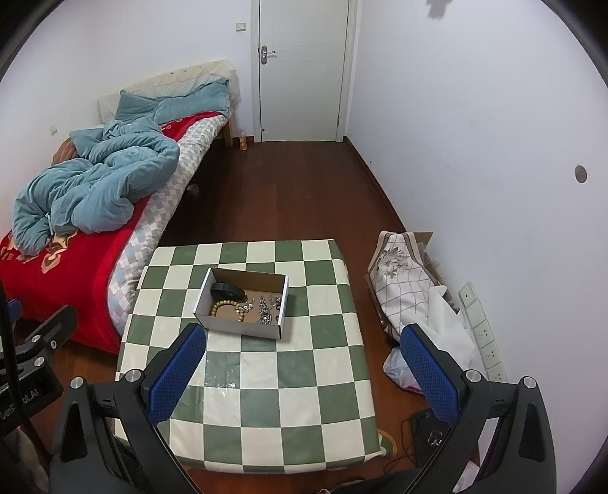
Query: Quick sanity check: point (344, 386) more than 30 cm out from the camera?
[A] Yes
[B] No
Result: [A]
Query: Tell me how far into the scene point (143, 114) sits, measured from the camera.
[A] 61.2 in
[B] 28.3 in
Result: [A]
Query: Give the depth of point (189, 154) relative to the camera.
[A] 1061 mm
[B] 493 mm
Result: [A]
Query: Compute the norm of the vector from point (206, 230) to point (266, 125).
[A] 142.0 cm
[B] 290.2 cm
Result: [A]
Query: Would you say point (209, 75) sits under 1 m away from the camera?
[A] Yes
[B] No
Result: [B]
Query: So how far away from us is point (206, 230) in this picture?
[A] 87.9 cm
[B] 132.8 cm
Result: [B]
